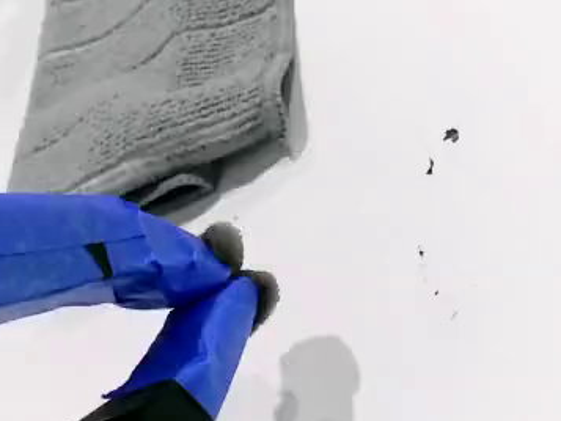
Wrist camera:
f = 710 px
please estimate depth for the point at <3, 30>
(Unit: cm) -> 35
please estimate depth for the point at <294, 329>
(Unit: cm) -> 17
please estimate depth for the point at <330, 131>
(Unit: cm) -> 18
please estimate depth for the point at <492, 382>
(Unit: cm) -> 13
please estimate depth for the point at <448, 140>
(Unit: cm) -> 16
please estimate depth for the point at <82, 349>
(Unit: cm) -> 22
